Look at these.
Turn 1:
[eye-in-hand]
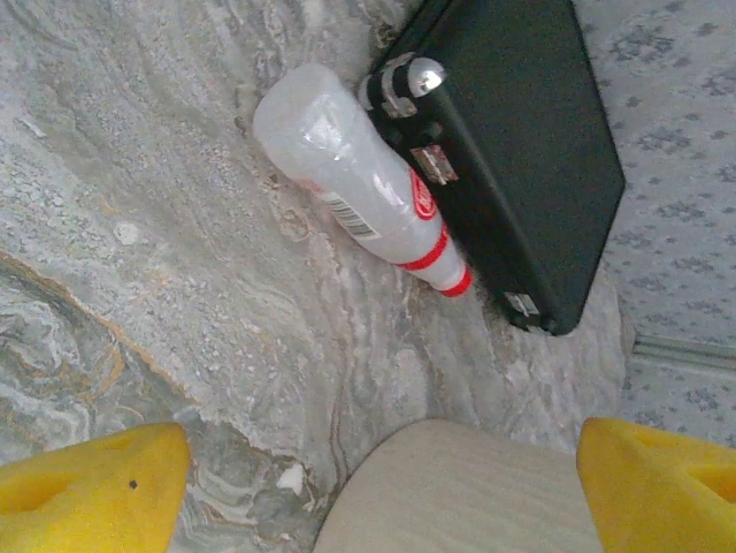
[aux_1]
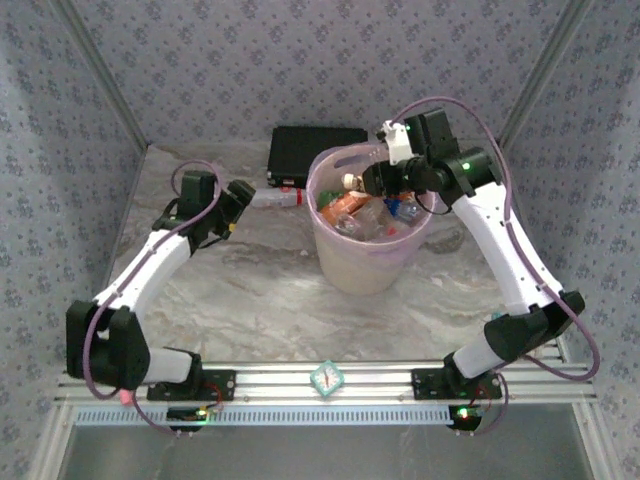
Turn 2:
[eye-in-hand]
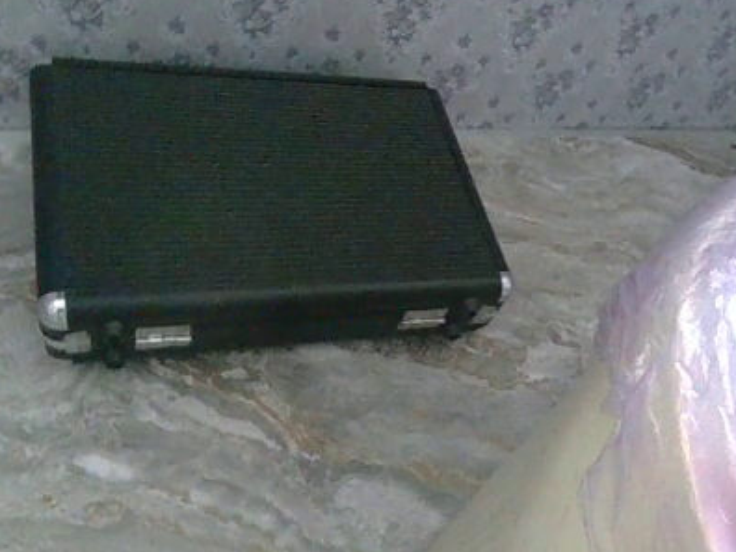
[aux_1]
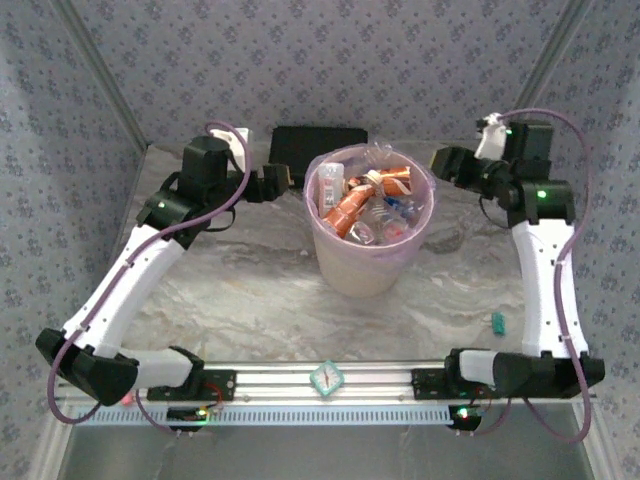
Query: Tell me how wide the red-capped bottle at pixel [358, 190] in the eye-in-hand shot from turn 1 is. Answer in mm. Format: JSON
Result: {"result_mm": 51}
